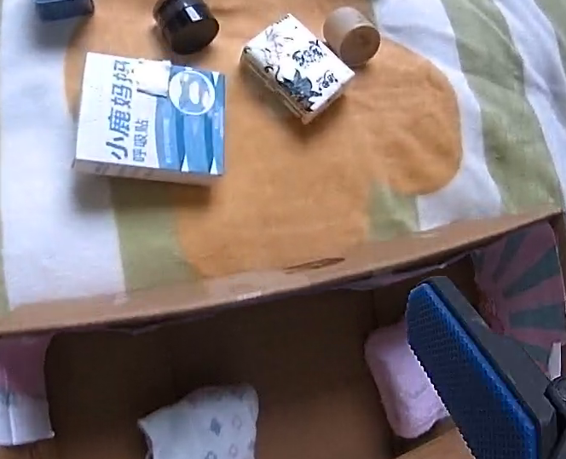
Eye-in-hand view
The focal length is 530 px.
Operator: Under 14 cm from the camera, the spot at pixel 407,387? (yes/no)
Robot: No
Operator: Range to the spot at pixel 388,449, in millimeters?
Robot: 339 mm
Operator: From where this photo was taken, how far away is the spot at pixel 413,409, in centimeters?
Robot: 31.4 cm
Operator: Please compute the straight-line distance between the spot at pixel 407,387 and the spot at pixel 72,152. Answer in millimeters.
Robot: 249 mm
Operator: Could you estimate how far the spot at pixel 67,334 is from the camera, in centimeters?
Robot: 28.1 cm
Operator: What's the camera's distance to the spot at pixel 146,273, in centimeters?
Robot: 28.5 cm
